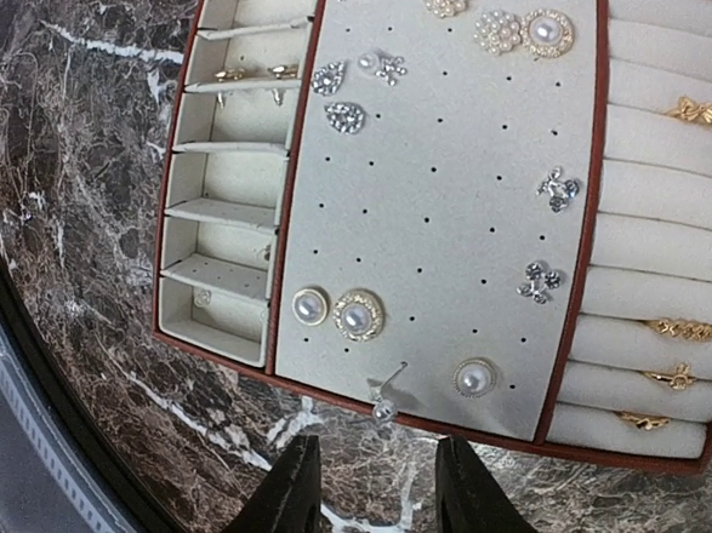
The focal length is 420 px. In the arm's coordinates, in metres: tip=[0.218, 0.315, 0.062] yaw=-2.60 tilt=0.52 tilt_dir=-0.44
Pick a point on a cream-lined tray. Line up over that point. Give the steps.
Cream-lined tray: pixel (337, 200)
Going straight down, the gripper lands at: (406, 410)
Error right in the picture ≈ -0.021 m
Error up in the picture ≈ 0.064 m
Picture right, in the arm's axes = (cos(yaw), sin(yaw)) = (cos(-2.60), sin(-2.60)) = (-0.857, -0.516)
Picture up, in the arm's axes = (-sin(yaw), cos(yaw)) = (0.516, -0.857)
Move = error right × picture right + error up × picture up = -0.021 × (-0.857, -0.516) + 0.064 × (0.516, -0.857) = (0.051, -0.044) m
Goal = tip + move = (0.218, 0.315) + (0.051, -0.044) = (0.269, 0.271) m
Distance to move = √(0.051² + (-0.044)²) = 0.067 m
Already lined up (within 0.02 m)? 0.067 ≥ 0.02, so no
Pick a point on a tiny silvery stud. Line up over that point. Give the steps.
Tiny silvery stud: pixel (562, 190)
Going straight down, the gripper lands at: (406, 410)
Error right in the picture ≈ 0.044 m
Error up in the picture ≈ 0.066 m
Picture right, in the arm's axes = (cos(yaw), sin(yaw)) = (cos(-2.60), sin(-2.60)) = (-0.857, -0.516)
Picture up, in the arm's axes = (-sin(yaw), cos(yaw)) = (0.516, -0.857)
Move = error right × picture right + error up × picture up = 0.044 × (-0.857, -0.516) + 0.066 × (0.516, -0.857) = (-0.004, -0.079) m
Goal = tip + move = (0.218, 0.315) + (-0.004, -0.079) = (0.214, 0.236) m
Distance to move = √((-0.004)² + (-0.079)²) = 0.079 m
Already lined up (within 0.02 m)? 0.079 ≥ 0.02, so no
